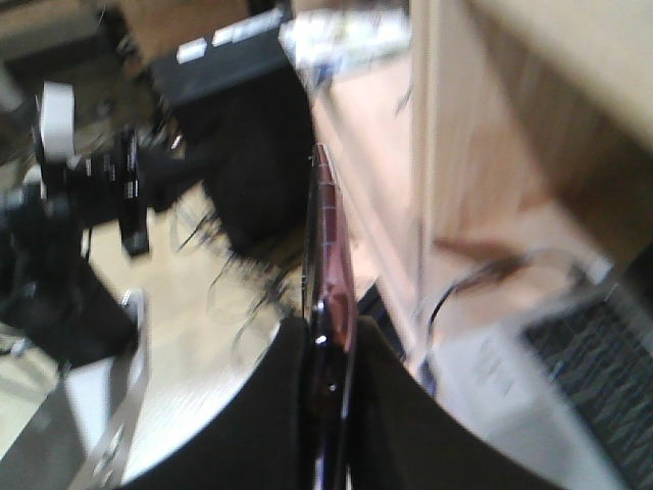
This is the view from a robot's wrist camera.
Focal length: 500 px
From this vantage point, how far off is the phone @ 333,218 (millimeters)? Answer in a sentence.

The phone @ 333,218 has a depth from the camera of 124 millimetres.

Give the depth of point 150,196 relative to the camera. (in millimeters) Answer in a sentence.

From where the picture was taken, point 150,196 is about 451 millimetres away.

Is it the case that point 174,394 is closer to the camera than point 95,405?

No

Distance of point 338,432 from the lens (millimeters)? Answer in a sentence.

The depth of point 338,432 is 117 millimetres.

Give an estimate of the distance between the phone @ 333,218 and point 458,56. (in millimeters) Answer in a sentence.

A straight line from the phone @ 333,218 to point 458,56 would be 334 millimetres long.

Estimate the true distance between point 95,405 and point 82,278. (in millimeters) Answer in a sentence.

The estimated distance from point 82,278 to point 95,405 is 158 millimetres.

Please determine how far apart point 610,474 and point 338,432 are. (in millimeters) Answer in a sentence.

The Euclidean distance from point 610,474 to point 338,432 measures 430 millimetres.

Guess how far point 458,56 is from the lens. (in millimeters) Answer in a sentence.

From the viewpoint of this photo, point 458,56 is 411 millimetres away.

